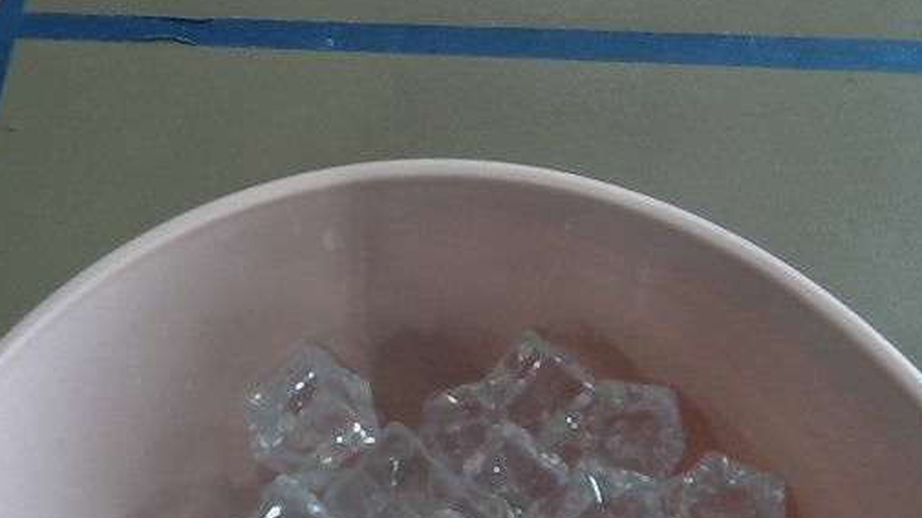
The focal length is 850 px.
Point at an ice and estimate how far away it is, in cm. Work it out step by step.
Pixel: (311, 416)
Opposite edges: (262, 460), (360, 377)
Apparent size = √((360 - 262)² + (460 - 377)²) = 128 px
Real size ≈ 3.0 cm
Distance = focal length · real size / apparent size = 850 · 3.0 / 128 = 19.9 cm
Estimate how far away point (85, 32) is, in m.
0.280
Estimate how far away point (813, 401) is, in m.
0.150
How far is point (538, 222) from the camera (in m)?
0.154
